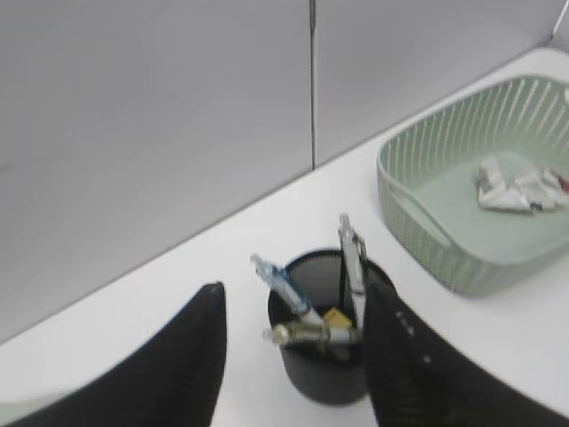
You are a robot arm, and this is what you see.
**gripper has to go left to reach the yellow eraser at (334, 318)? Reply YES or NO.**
NO

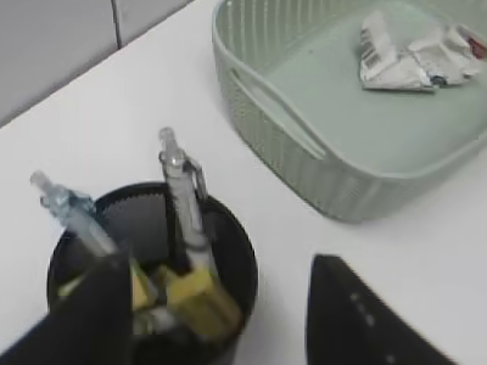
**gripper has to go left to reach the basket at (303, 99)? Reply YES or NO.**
NO

